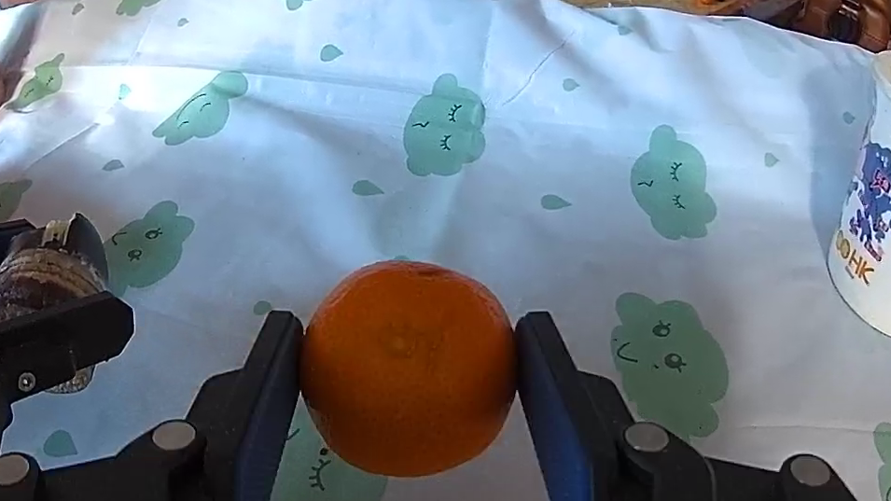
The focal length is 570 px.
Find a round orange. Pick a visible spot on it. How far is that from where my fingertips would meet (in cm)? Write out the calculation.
Where the fingertips would meet: at (410, 335), depth ~ 12.9 cm
Round orange: at (409, 366), depth ~ 10.1 cm
Ahead = object depth - fingertip depth = 10.1 - 12.9 = -2.8 cm
Right of the fingertips ~ 0.0 cm
Down from the fingertips ~ -0.2 cm
Straight-line distance = sqrt(ahead**2 + right**2 + down**2) = sqrt((-2.8)**2 + 0.0**2 + (-0.2)**2) = 2.8 cm
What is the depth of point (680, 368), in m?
0.173
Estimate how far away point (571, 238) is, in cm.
23.3
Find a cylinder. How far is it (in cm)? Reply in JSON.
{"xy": [49, 272], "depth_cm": 13.7}
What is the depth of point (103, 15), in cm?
38.2
